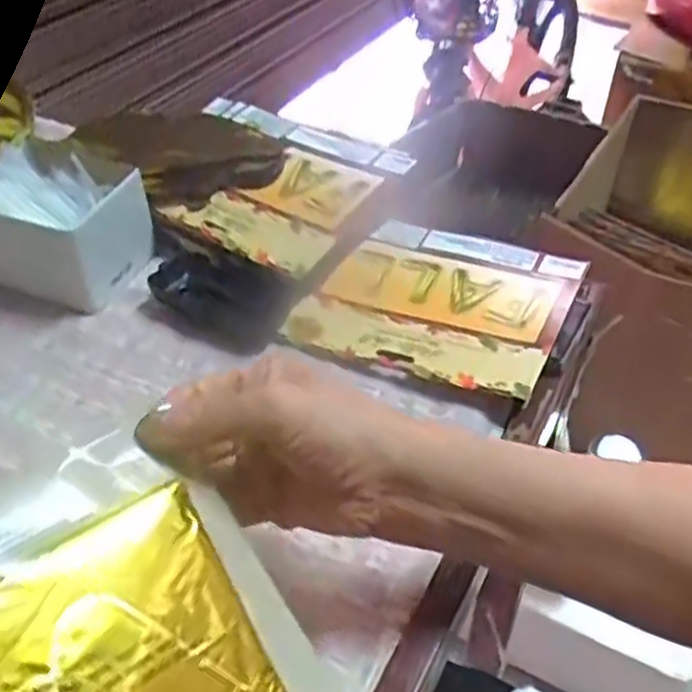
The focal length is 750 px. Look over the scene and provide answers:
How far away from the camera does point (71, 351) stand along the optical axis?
549 mm

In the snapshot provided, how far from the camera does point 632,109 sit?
1.116m

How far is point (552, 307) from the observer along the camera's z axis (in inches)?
21.50

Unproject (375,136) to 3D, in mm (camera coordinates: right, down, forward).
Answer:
(72, -513, 1838)

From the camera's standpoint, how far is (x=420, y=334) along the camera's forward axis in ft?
1.750

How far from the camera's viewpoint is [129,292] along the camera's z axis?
601 mm

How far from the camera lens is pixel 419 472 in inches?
13.20

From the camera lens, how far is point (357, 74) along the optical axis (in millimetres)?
1695

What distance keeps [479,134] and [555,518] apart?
121.8cm

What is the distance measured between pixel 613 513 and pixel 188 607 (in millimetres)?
191

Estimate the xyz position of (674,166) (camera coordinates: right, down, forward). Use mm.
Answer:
(576, -315, 1316)

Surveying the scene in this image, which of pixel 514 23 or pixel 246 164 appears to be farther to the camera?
pixel 514 23

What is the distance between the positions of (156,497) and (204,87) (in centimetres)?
171.6

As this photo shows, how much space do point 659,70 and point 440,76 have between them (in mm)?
411

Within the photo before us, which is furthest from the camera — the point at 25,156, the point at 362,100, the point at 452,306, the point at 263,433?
the point at 362,100

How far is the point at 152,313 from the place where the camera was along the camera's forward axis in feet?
1.898

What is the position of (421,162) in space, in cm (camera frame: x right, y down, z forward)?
(15.0, -36.6, 149.6)

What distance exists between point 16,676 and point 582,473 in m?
0.246

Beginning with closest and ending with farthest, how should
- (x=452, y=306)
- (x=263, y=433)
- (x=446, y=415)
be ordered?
(x=263, y=433) < (x=446, y=415) < (x=452, y=306)

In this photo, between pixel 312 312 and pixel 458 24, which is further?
pixel 458 24

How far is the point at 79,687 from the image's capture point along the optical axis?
28.1cm

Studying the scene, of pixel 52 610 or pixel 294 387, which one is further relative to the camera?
pixel 294 387

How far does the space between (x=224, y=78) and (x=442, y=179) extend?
0.662 metres
